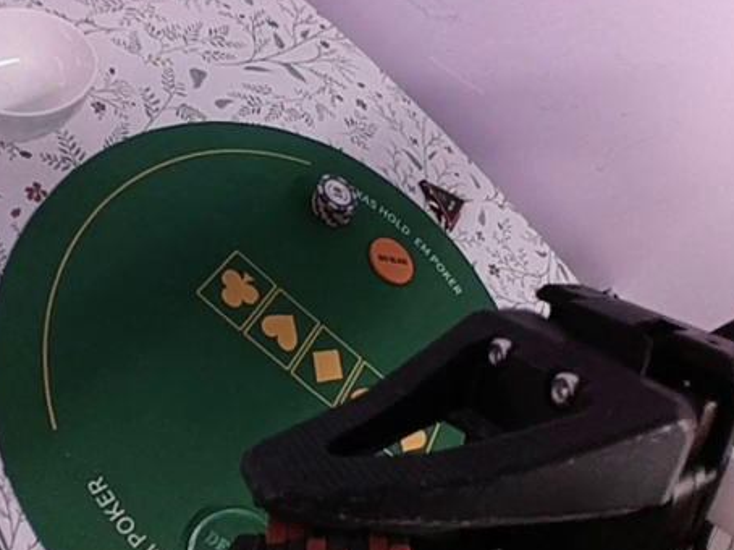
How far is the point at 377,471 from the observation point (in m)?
0.087

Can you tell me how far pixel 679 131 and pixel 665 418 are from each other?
67.7 centimetres

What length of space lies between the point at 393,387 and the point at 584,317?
5.3 centimetres

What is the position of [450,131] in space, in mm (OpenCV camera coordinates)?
(122, -207, 779)

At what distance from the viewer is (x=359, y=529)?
8.5 cm

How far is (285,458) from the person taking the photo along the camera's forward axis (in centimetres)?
9.1

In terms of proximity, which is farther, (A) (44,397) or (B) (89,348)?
(B) (89,348)

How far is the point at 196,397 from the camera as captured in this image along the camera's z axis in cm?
34.7

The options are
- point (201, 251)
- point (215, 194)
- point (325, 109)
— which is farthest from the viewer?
point (325, 109)

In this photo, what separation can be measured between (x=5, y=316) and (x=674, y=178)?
75.2 centimetres

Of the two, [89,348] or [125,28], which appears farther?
[125,28]

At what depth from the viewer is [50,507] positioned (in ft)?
0.846

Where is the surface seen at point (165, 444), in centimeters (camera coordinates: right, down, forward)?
(-12.5, 10.6, 31.8)

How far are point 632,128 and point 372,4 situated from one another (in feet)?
1.301

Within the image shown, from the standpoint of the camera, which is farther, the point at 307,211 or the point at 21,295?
the point at 307,211

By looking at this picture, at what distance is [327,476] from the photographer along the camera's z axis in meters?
0.086

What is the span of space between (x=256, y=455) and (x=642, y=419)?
0.069 metres

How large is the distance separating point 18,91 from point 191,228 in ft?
0.584

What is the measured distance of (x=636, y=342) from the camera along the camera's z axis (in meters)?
0.116

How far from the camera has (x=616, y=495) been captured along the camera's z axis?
0.088 metres

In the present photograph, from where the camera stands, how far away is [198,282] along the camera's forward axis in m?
0.390

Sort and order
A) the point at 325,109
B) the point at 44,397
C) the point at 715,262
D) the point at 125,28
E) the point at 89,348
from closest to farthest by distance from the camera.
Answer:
the point at 44,397
the point at 89,348
the point at 125,28
the point at 325,109
the point at 715,262

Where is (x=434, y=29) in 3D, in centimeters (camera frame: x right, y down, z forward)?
(9.5, -33.6, 70.6)
